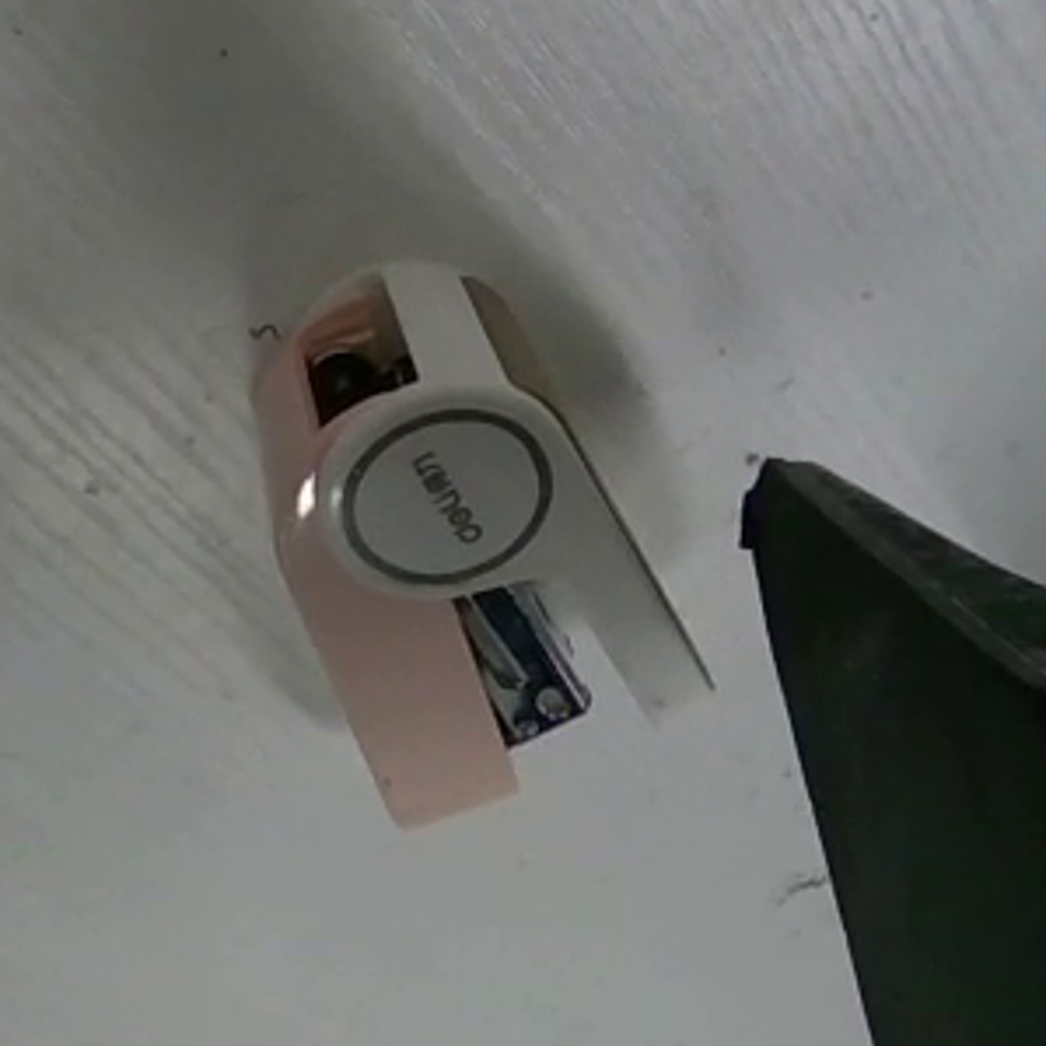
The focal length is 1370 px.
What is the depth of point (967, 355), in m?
0.17
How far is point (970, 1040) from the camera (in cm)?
9.0
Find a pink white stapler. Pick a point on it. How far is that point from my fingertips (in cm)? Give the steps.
Where the fingertips would meet: pixel (358, 480), depth ≈ 14.9 cm
Pink white stapler: pixel (439, 502), depth ≈ 13.2 cm
Forward = object depth − fingertip depth = 13.2 − 14.9 = -1.7 cm
Right of the fingertips ≈ 0.8 cm
Down from the fingertips ≈ 0.0 cm
Straight-line distance = √(forward² + right² + down²) = √((-1.7)² + 0.8² + 0.0²) = 1.9 cm
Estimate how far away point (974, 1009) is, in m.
0.09
